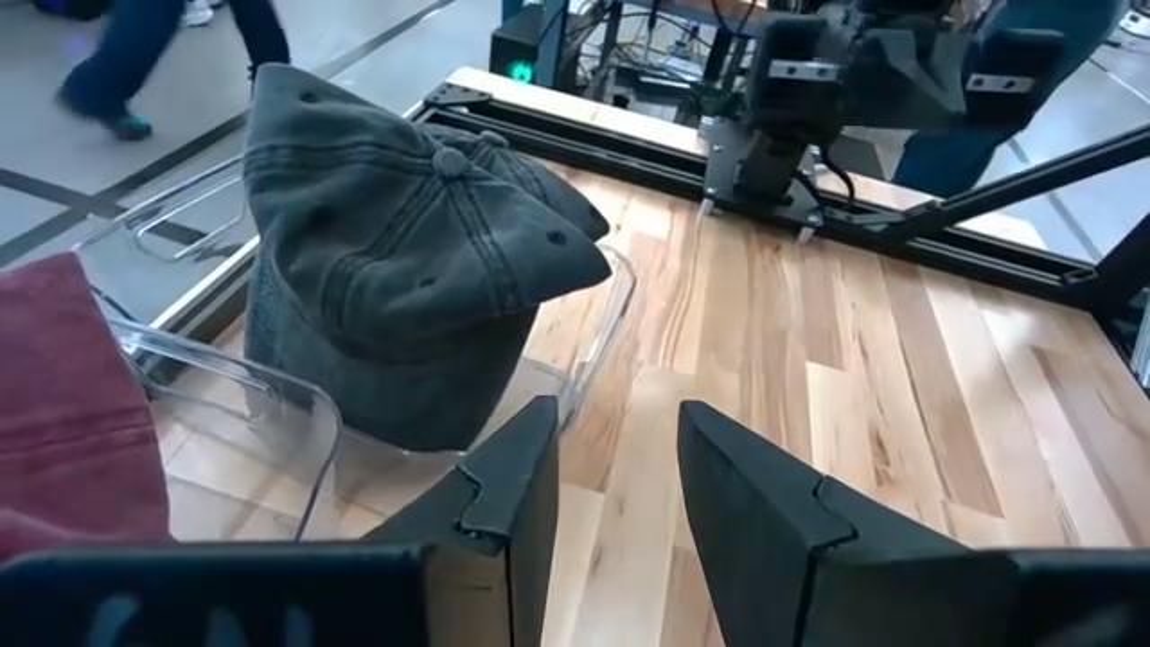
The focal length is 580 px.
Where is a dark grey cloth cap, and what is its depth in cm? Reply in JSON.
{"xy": [396, 270], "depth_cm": 26.5}
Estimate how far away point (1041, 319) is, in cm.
59.4
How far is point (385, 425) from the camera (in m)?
0.310
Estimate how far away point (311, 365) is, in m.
0.298
